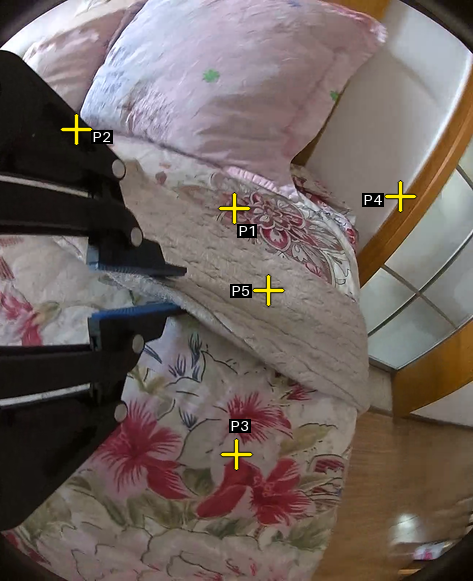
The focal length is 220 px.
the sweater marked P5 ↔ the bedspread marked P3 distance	10.9 centimeters
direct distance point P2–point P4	50.6 centimeters
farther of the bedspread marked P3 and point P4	point P4
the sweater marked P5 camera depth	15.8 centimeters
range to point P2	4.2 centimeters
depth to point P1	23.0 centimeters
